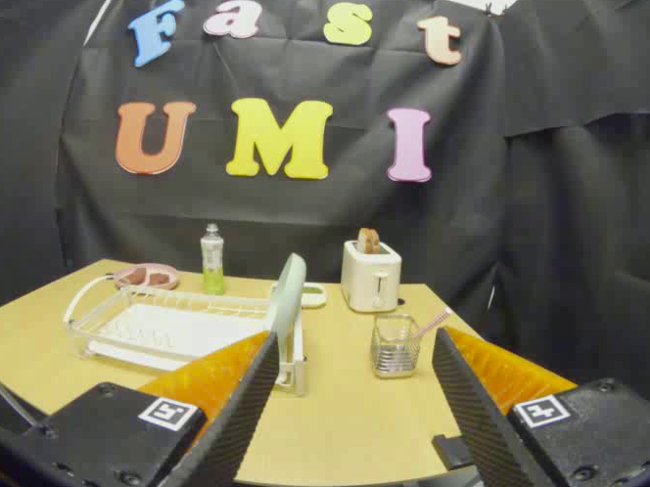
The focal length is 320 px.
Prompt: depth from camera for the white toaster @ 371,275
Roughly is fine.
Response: 75 centimetres

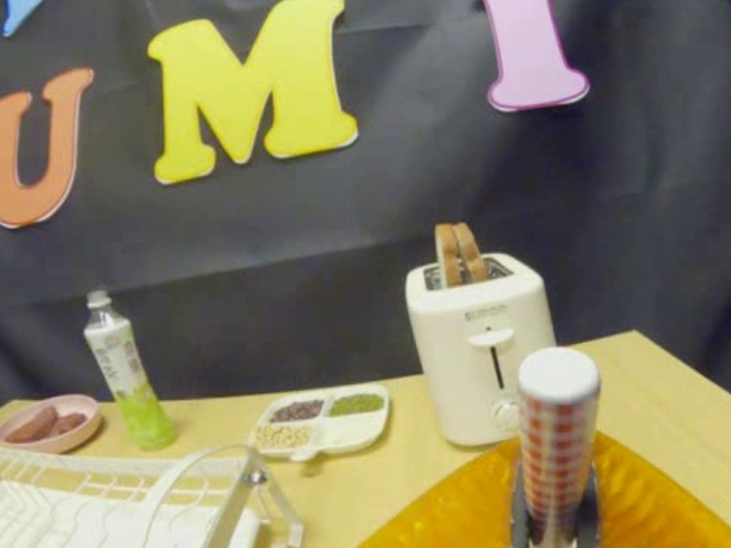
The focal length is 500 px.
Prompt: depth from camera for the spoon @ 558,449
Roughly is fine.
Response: 8 centimetres

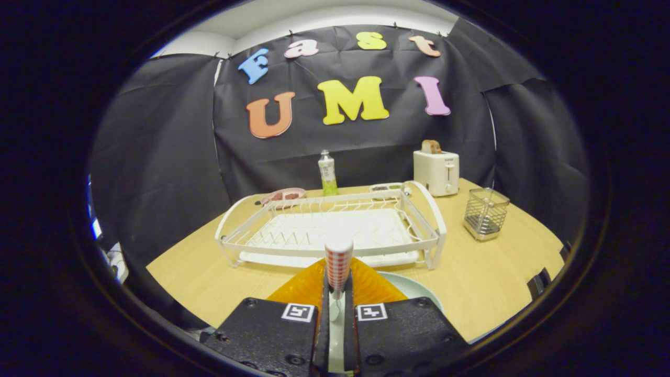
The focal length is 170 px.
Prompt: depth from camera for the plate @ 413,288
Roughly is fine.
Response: 18 centimetres

